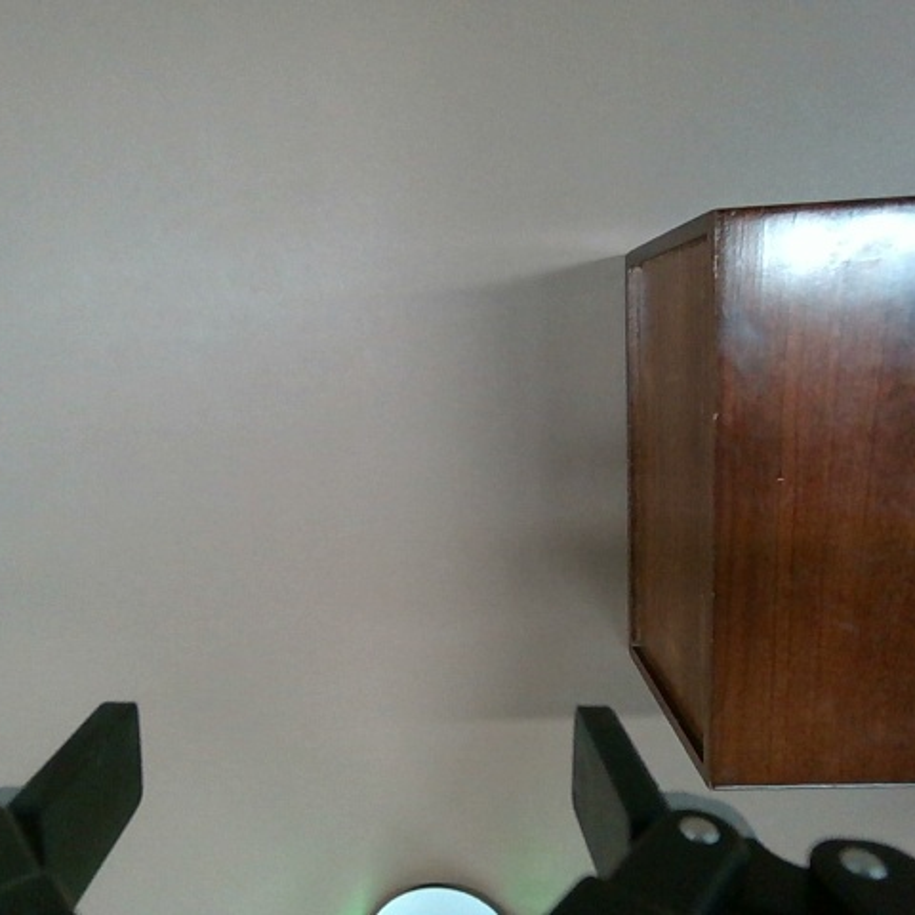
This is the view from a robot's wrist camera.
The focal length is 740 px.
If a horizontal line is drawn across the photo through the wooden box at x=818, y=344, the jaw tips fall below it.
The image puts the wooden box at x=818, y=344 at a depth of 40.6 cm.
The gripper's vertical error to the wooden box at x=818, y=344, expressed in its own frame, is 10.8 cm up.
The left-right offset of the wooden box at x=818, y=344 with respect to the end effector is 24.0 cm to the right.
